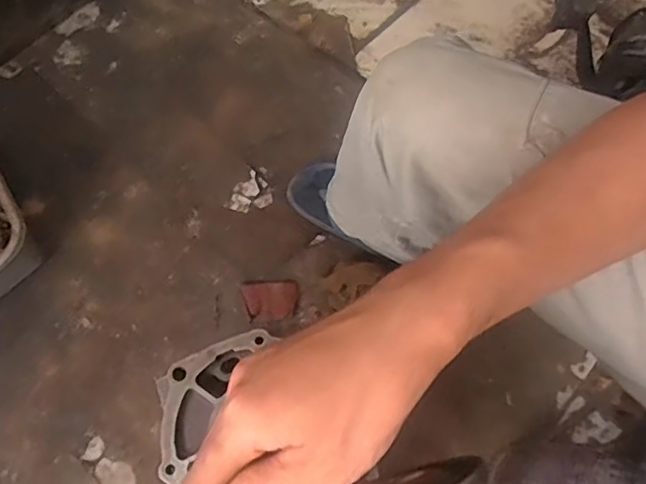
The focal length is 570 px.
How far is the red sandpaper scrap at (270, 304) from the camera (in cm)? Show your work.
Endpoints: (241, 296), (299, 296)
Actual size ≈ 8.4 cm
Size in the image = 299 - 241 = 58 px
Distance = focal length · actual size / size in the image = 570 · 8.4 / 58 = 82.6 cm
